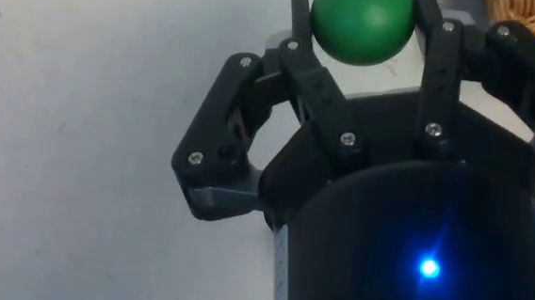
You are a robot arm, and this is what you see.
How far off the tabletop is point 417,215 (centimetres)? ~27.8cm.
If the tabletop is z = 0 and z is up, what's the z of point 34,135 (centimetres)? ~0.0cm.
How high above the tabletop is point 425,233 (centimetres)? ~28.2cm.
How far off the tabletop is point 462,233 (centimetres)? ~28.4cm.
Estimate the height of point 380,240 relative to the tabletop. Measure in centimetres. ~28.1cm.
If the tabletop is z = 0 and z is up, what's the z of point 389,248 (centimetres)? ~28.3cm.
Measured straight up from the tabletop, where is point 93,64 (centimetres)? ~0.0cm.
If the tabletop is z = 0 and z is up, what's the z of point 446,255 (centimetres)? ~28.7cm.
